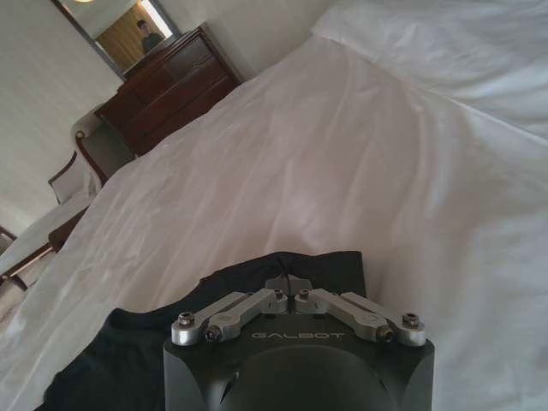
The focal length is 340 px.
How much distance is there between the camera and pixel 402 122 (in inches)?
20.05

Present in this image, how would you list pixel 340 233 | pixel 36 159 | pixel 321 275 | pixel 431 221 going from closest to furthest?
1. pixel 431 221
2. pixel 321 275
3. pixel 340 233
4. pixel 36 159

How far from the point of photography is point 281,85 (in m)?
1.011

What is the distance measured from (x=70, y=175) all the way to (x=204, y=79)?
181.7 cm

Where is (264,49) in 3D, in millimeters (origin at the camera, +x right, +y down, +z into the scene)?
(-58, -1483, 3103)

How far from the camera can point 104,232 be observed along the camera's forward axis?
39.66 inches

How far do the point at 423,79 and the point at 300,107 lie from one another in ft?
0.940

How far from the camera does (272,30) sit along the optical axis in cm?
302.3

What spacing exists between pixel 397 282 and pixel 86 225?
1159mm

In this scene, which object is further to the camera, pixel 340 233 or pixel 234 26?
pixel 234 26

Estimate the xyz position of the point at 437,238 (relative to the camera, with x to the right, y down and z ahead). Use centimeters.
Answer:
(15.4, 2.8, 30.6)

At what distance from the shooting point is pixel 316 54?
105.2 centimetres

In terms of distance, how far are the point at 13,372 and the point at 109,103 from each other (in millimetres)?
2609

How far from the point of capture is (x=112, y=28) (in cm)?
287.4

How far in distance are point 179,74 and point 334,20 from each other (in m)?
1.986

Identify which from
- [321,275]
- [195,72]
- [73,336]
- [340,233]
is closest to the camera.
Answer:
[321,275]

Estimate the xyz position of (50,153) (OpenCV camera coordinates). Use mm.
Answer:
(-2274, -565, 3424)

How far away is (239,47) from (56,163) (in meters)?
2.247

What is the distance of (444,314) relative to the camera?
0.838 feet

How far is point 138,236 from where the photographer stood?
80.3 centimetres

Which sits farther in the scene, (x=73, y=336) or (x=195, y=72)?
(x=195, y=72)

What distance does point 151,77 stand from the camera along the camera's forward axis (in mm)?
2719

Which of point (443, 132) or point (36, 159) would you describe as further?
point (36, 159)
